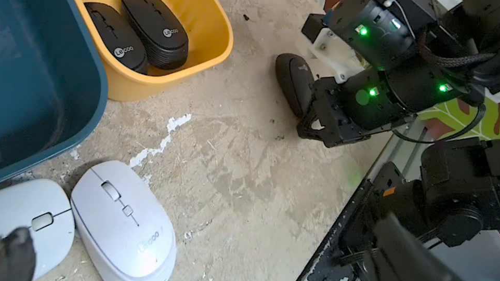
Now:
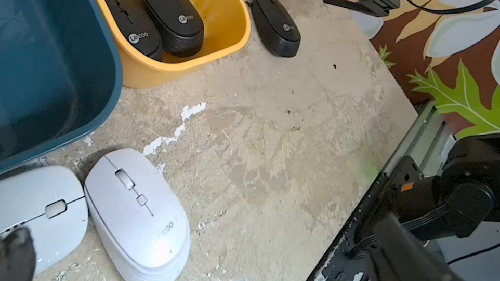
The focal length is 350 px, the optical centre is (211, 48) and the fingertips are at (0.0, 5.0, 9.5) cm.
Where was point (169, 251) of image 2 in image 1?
[155, 260]
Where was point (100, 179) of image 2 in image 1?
[86, 191]
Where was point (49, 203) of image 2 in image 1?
[35, 216]
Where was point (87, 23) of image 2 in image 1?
[73, 38]
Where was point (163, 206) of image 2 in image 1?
[149, 216]
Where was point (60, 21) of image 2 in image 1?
[45, 37]
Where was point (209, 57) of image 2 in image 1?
[193, 69]
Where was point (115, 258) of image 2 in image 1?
[101, 270]
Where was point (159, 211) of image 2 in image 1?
[145, 221]
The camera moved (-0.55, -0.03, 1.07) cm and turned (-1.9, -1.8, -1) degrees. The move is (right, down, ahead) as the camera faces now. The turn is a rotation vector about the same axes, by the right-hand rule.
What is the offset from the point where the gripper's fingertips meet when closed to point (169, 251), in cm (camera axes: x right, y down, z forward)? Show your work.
Same point in image 1: (155, 260)
Lens distortion: small
Corrected for the turn = (155, 260) rotated by (1.9, 1.8, 1) degrees = (164, 243)
Disparity in y = 243 − 251 = -8 px, too small to triangulate
Depth ≈ 24.8 cm
Right of the camera ≈ -3.0 cm
Down from the camera ≈ 13.5 cm
From the fingertips = (right, down, depth) − fingertips = (-3.0, 13.5, 24.8) − (0.0, 5.0, 9.5) = (-3.0, 8.5, 15.3) cm
Would closing now pinch that exact spot? no
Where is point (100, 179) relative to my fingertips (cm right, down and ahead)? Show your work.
Same point in image 1: (86, 191)
Lens distortion: small
Corrected for the turn = (86, 191) rotated by (1.9, 1.8, 1) degrees = (97, 174)
Disparity in y = 174 − 179 = -5 px, too small to triangulate
Depth ≈ 25.7 cm
Right of the camera ≈ -8.2 cm
Down from the camera ≈ 9.1 cm
From the fingertips = (right, down, depth) − fingertips = (-8.2, 9.1, 25.7) − (0.0, 5.0, 9.5) = (-8.2, 4.1, 16.2) cm
Would closing now pinch that exact spot? no
